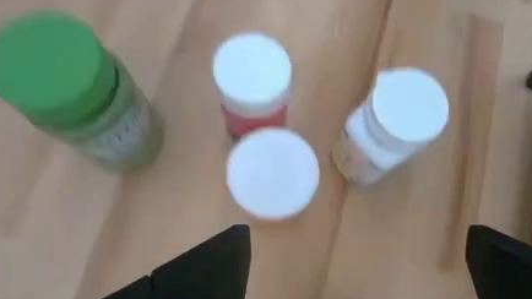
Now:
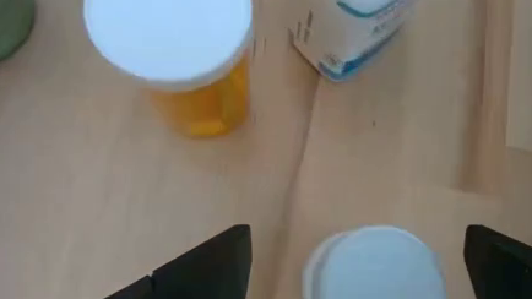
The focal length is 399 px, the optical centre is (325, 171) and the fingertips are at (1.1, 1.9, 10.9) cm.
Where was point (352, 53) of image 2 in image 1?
[371, 180]
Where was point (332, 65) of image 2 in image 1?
[358, 182]
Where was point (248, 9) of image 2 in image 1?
[316, 171]
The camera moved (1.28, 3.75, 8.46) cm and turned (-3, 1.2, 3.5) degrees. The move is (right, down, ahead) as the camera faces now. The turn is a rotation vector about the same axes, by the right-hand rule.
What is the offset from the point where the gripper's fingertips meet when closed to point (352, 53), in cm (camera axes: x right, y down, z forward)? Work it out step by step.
Same point in image 1: (371, 180)
Lens distortion: small
With the camera's turn undone = (371, 180) rotated by (3, -1.2, -3.5) degrees = (362, 157)
Parallax in y = 157 - 53 = 104 px
Pixels from centre = 157 - 171 = -14 px
Depth = (focal length * move down - pixels from centre * move ahead) / parallax = (399 * 3.75 - (-14) * 8.46) / 104 = (1496.25 - (-118.44)) / 104 = 1614.69 / 104 = 15.5 cm
Right of the camera = (x - centre x) * depth / focal length = (352 - 325) * 15.5 / 399 = 1.0 cm
Down from the camera = (y - centre y) * depth / focal length = (53 - 171) * 15.5 / 399 = -4.6 cm
From the fingertips = (right, down, depth) - fingertips = (1.0, -4.6, 15.5) - (1.1, 1.9, 10.9) = (-0.1, -6.5, 4.6) cm
If I closed now, would that point be between the fingertips? no
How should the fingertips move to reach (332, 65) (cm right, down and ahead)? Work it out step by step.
Same point in image 1: (358, 182)
Lens distortion: small
With the camera's turn undone = (358, 182) rotated by (3, -1.2, -3.5) degrees = (350, 159)
Parallax in y = 159 - 65 = 94 px
Pixels from centre = 159 - 171 = -12 px
Depth = (focal length * move down - pixels from centre * move ahead) / parallax = (399 * 3.75 - (-12) * 8.46) / 94 = (1496.25 - (-101.52)) / 94 = 1597.77 / 94 = 17.0 cm
Right of the camera = (x - centre x) * depth / focal length = (332 - 325) * 17.0 / 399 = 0.3 cm
Down from the camera = (y - centre y) * depth / focal length = (65 - 171) * 17.0 / 399 = -4.5 cm
From the fingertips = (right, down, depth) - fingertips = (0.3, -4.5, 17.0) - (1.1, 1.9, 10.9) = (-0.8, -6.4, 6.1) cm
If I closed now, would that point be between the fingertips? no
